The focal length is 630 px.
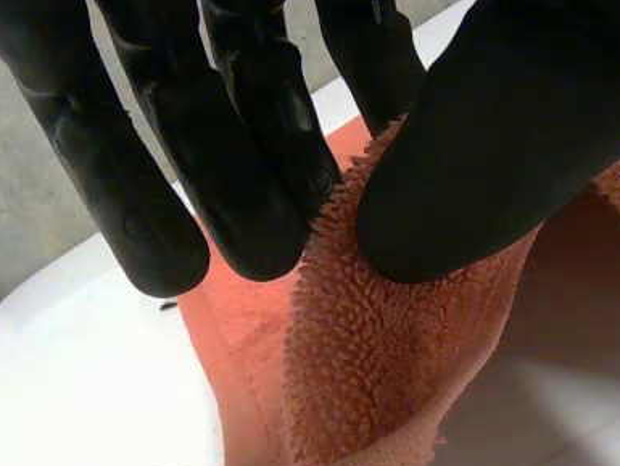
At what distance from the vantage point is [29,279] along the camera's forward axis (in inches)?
25.35

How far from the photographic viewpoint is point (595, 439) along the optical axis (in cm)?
15.2

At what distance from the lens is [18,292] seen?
628 mm

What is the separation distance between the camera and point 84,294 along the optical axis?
0.495 metres

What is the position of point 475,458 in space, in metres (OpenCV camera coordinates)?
(0.045, 0.061, 0.166)

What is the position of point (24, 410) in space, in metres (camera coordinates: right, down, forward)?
(-0.167, 0.104, 0.367)

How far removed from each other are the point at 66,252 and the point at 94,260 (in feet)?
0.344

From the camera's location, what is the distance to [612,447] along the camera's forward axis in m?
0.148

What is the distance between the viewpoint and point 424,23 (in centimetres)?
66.3

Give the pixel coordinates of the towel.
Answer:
(364, 363)

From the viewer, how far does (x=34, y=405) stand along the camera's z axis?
0.367 meters

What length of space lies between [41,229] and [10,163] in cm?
7.0

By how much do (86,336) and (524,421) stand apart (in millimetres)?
321

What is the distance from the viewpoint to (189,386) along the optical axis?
11.41 inches

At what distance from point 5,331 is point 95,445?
0.970 ft
